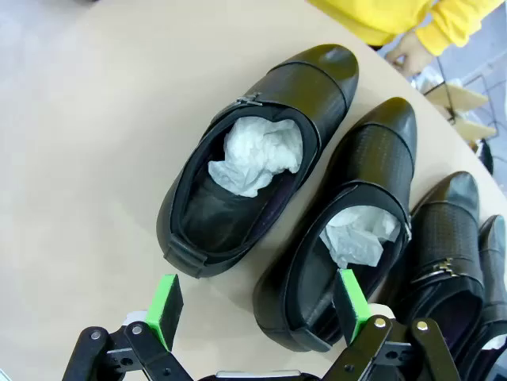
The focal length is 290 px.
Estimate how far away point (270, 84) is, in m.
0.228
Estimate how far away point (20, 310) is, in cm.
20.9
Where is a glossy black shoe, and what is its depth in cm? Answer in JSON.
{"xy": [208, 226], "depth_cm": 21.5}
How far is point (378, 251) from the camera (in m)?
0.202
